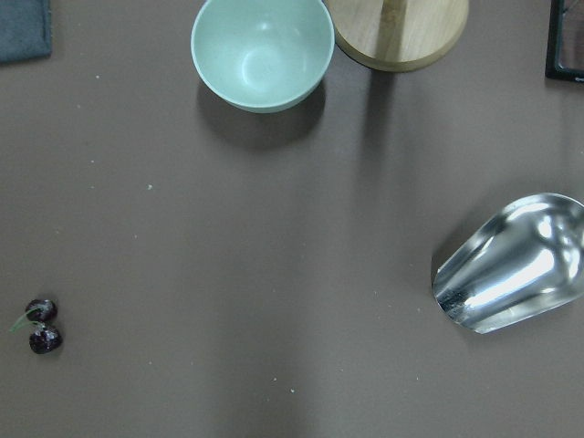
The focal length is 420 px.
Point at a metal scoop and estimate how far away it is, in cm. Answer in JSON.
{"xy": [517, 268], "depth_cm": 38.2}
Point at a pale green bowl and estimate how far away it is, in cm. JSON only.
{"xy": [262, 52], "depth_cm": 43.7}
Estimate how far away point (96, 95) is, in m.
0.46
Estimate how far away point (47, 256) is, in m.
0.43
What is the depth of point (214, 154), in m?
0.44
